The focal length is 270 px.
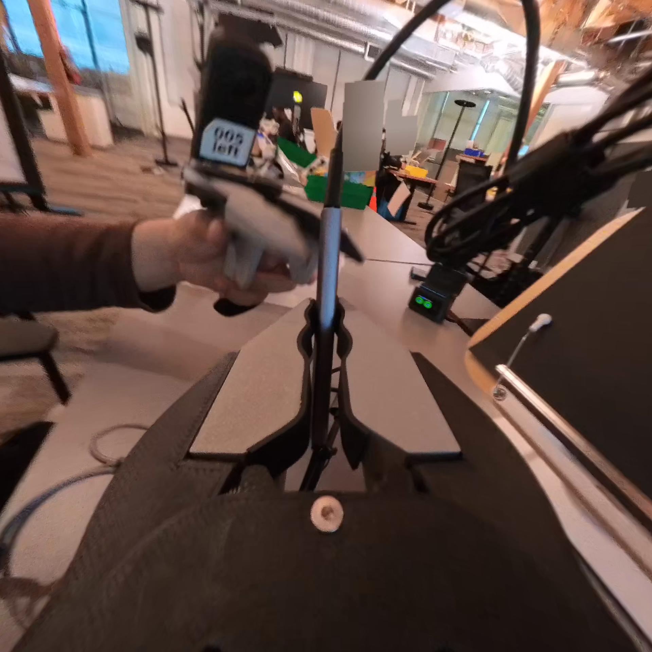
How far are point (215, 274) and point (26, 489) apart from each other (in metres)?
0.215

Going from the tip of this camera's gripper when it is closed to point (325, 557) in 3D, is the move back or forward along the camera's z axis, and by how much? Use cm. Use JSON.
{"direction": "back", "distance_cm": 10.8}

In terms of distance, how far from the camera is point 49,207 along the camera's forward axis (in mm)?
2338

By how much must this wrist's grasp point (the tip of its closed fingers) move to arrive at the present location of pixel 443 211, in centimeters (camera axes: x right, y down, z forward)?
(16.0, -14.2, 21.9)

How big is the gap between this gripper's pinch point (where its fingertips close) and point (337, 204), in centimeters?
5.3

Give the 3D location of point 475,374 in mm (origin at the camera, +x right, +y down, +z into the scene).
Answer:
(165, 53, 302)

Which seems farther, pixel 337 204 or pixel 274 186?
pixel 274 186

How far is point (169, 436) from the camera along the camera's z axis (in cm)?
6.7

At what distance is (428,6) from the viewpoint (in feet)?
0.386

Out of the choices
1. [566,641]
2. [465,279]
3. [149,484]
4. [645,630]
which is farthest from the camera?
[465,279]

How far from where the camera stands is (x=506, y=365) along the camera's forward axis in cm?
28.2

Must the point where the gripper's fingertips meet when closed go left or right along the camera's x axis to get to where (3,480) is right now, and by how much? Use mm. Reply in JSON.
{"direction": "left", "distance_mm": 396}

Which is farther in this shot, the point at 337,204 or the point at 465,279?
the point at 465,279

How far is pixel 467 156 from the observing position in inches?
178.93

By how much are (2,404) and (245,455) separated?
1.485 metres

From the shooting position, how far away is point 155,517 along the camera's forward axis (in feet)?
0.172

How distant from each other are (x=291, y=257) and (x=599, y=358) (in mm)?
276

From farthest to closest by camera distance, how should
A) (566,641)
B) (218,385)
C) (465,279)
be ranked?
1. (465,279)
2. (218,385)
3. (566,641)

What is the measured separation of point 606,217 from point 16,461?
108.6cm

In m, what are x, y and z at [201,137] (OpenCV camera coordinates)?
(-0.097, -0.147, 0.213)

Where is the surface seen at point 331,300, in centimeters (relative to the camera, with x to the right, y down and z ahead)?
(0.2, -1.1, 11.9)

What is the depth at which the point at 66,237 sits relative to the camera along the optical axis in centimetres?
24.2

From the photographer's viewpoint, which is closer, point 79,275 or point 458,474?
point 458,474

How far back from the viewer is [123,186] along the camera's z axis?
3237mm

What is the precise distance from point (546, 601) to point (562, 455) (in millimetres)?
240

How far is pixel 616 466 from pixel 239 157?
0.386m

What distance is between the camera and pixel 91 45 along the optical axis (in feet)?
14.439
